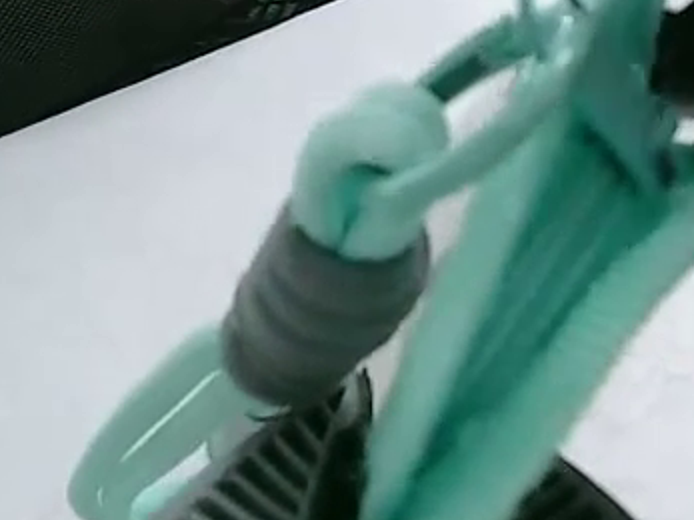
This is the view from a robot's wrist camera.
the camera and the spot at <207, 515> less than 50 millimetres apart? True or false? false
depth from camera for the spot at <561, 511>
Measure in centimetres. 10.6 centimetres
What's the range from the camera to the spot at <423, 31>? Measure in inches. 20.2 inches
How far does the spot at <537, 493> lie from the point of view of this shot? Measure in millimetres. 113 millimetres
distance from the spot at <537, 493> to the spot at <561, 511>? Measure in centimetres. 0.7 centimetres
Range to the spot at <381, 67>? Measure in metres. 0.501 metres
